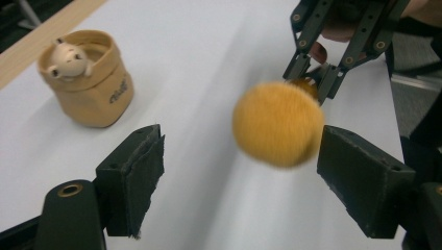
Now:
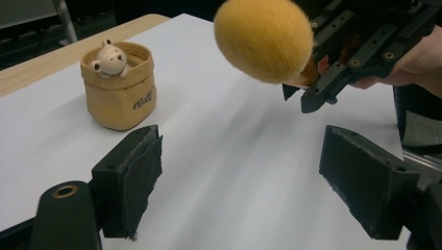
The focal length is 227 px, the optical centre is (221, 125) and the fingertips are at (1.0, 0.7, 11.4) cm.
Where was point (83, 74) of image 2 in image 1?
[46, 80]
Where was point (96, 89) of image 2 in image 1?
[64, 92]
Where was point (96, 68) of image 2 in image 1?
[55, 74]
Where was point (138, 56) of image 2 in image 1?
[100, 44]
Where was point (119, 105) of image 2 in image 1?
[94, 104]
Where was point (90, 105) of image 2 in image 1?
[65, 108]
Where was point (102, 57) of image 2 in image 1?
[58, 61]
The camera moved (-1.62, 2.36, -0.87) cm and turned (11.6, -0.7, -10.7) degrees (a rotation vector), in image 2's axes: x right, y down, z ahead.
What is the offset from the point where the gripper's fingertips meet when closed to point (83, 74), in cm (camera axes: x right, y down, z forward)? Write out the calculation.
Match in image 1: (46, 80)
Lens distortion: small
Corrected for the turn = (46, 80) rotated by (-11.6, 0.7, 10.7) degrees = (63, 96)
Disparity in y = 96 - 74 = 22 px
Pixels from centre = 96 - 125 = -29 px
Depth = (focal length * move down - pixels from centre * move ahead) / disparity = (227 * 2.36 - (-29) * (-0.87)) / 22 = (535.72 - 25.23) / 22 = 510.49 / 22 = 23.2 cm
Right of the camera = (x - centre x) * depth / focal length = (83 - 221) * 23.2 / 227 = -14.1 cm
Down from the camera = (y - centre y) * depth / focal length = (74 - 125) * 23.2 / 227 = -5.2 cm
From the fingertips = (right, down, depth) - fingertips = (-14.1, -5.2, 23.2) - (1.0, 0.7, 11.4) = (-15.1, -5.9, 11.8) cm
Between the fingers? no
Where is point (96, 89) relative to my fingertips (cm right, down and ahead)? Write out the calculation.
Match in image 1: (64, 92)
Lens distortion: small
Corrected for the turn = (64, 92) rotated by (-11.6, 0.7, 10.7) degrees = (76, 111)
Disparity in y = 111 - 89 = 22 px
Pixels from centre = 111 - 125 = -14 px
Depth = (focal length * move down - pixels from centre * move ahead) / disparity = (227 * 2.36 - (-14) * (-0.87)) / 22 = (535.72 - 12.18) / 22 = 523.54 / 22 = 23.8 cm
Right of the camera = (x - centre x) * depth / focal length = (96 - 221) * 23.8 / 227 = -13.1 cm
Down from the camera = (y - centre y) * depth / focal length = (89 - 125) * 23.8 / 227 = -3.8 cm
From the fingertips = (right, down, depth) - fingertips = (-13.1, -3.8, 23.8) - (1.0, 0.7, 11.4) = (-14.1, -4.5, 12.4) cm
Between the fingers? no
